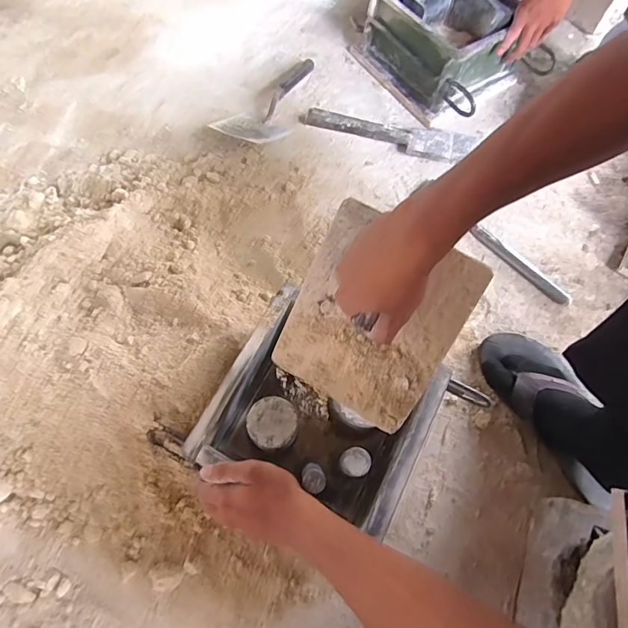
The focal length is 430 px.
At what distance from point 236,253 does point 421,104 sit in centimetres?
46.9

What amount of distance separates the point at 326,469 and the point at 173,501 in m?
0.20

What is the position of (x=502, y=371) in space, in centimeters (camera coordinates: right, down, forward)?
(27.1, 8.4, 62.7)

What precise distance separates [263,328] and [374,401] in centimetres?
16.6

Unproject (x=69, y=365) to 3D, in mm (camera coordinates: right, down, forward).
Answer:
(-303, 64, 539)

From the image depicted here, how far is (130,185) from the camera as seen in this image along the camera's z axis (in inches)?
27.76

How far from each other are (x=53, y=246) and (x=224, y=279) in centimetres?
23.9

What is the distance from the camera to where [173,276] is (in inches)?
24.63

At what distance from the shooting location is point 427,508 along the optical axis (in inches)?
23.26

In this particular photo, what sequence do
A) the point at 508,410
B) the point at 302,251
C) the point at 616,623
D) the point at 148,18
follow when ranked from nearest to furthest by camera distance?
the point at 616,623
the point at 508,410
the point at 302,251
the point at 148,18

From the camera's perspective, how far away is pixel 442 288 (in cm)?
43.4

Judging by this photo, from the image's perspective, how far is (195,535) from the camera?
0.56 meters

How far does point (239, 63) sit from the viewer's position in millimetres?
873

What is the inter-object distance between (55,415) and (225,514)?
0.26m

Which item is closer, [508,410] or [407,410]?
[407,410]

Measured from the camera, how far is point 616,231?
76.6 centimetres

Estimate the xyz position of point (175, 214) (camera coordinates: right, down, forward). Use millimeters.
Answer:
(-229, -163, 716)

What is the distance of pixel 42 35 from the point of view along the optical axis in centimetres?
87.1

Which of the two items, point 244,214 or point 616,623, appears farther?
point 244,214

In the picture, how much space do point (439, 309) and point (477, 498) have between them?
1.042 feet

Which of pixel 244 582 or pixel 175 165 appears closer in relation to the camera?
pixel 244 582

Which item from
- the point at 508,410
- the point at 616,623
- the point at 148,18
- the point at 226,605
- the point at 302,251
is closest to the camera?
the point at 616,623

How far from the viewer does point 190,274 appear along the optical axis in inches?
25.24
